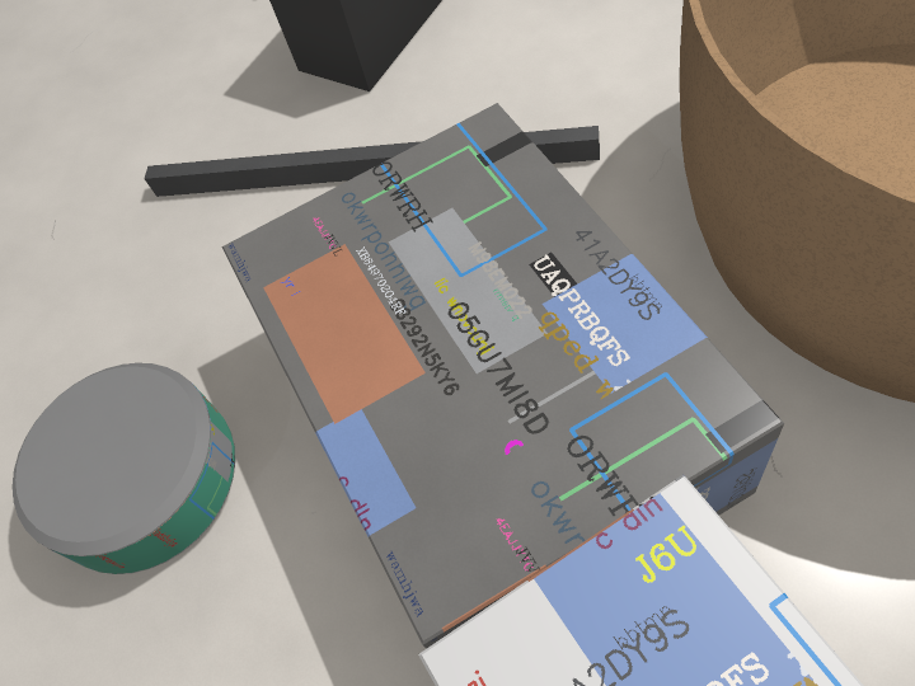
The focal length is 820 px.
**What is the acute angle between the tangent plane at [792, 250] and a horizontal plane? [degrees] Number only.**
87

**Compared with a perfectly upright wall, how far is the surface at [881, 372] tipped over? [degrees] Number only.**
13

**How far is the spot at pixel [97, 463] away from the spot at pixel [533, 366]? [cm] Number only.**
18.2

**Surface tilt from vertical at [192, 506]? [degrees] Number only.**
0

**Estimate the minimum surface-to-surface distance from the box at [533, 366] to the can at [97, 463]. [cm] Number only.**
3.8

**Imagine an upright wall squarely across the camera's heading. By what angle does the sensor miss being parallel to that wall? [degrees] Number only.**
58

